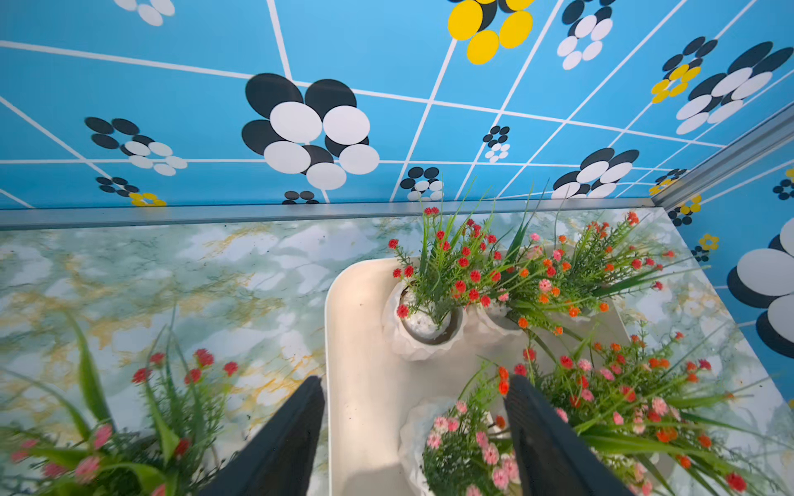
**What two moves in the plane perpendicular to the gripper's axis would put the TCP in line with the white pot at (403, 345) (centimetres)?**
Left 0.6 centimetres; down 15.5 centimetres

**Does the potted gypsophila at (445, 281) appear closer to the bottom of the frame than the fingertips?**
No

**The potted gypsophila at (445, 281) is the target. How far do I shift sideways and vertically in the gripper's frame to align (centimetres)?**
Right 3.4 centimetres; down 6.7 centimetres

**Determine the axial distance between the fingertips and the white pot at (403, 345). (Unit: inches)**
6.3 inches

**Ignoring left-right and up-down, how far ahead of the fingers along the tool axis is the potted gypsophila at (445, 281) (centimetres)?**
15.2 centimetres

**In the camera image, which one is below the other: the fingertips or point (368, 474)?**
Point (368, 474)

